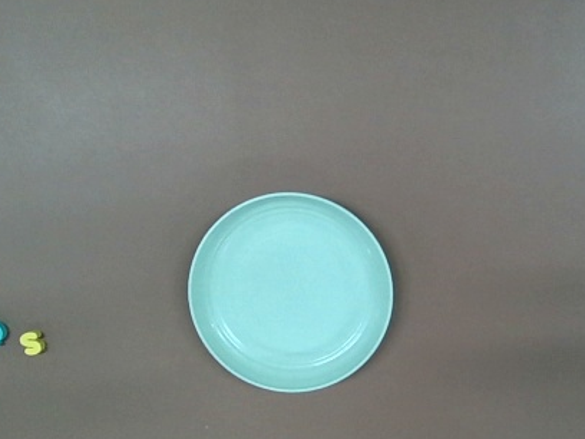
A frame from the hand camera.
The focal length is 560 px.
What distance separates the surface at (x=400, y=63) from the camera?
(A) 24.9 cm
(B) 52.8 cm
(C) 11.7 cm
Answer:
(B) 52.8 cm
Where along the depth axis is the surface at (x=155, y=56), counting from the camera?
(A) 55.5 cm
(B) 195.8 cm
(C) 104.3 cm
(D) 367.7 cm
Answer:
(A) 55.5 cm
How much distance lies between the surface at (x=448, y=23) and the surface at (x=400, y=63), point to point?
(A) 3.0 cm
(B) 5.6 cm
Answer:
(B) 5.6 cm
